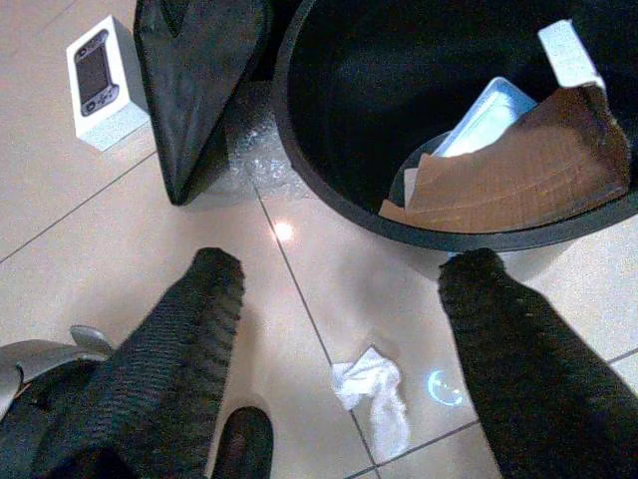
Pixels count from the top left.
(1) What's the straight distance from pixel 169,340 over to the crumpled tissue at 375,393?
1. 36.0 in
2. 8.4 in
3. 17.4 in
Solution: 3
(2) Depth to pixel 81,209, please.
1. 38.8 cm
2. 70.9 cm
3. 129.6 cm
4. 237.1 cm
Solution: 2
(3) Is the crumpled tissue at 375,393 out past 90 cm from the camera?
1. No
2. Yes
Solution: 1
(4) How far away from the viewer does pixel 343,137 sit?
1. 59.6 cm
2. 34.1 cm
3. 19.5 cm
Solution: 2
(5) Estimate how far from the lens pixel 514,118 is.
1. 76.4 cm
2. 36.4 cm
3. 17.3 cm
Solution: 2
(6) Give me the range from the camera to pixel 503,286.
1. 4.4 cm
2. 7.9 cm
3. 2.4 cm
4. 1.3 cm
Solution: 2
